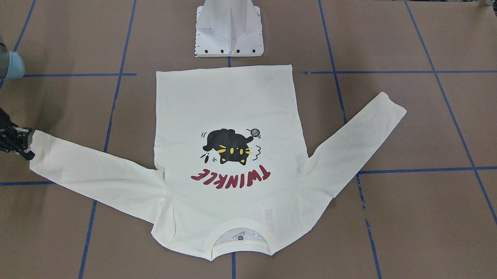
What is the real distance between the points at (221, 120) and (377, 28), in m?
0.786
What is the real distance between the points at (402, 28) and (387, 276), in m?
0.979
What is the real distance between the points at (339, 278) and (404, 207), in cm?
29.6
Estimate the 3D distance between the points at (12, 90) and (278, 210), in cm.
98.6
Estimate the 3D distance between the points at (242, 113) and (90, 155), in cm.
50.1
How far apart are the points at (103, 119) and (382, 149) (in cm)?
93.4
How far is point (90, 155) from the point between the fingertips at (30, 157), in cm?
14.8
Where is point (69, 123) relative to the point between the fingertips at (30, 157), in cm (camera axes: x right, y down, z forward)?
3.7, -10.7, 11.2
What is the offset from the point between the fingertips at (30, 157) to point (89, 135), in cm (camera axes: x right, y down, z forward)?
10.8, -6.7, 10.2
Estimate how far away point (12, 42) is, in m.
1.006
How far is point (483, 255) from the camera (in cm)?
77.4
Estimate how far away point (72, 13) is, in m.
1.081
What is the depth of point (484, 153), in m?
0.915
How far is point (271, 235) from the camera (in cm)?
75.9
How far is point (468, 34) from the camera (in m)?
1.151
